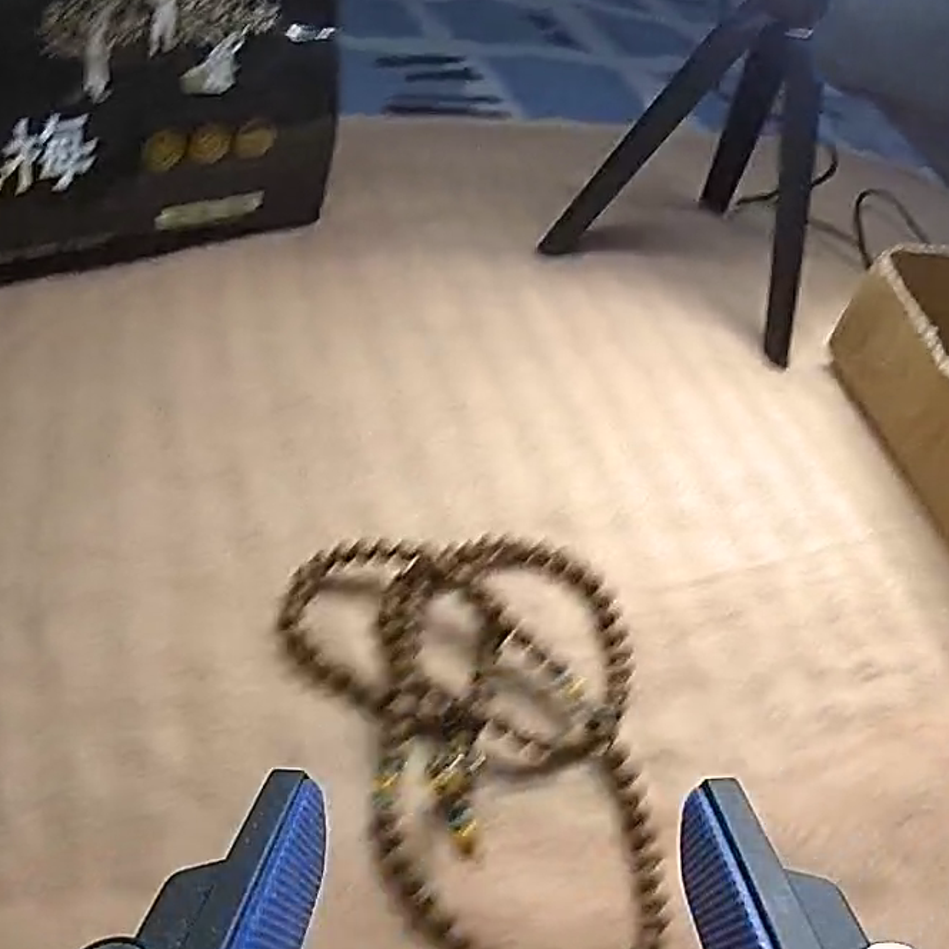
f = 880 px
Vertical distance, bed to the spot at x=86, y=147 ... 57mm
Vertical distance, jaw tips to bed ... 97mm
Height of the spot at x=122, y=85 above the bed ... 80mm
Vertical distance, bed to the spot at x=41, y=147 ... 61mm
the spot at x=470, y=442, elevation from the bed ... 0mm
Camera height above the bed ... 220mm
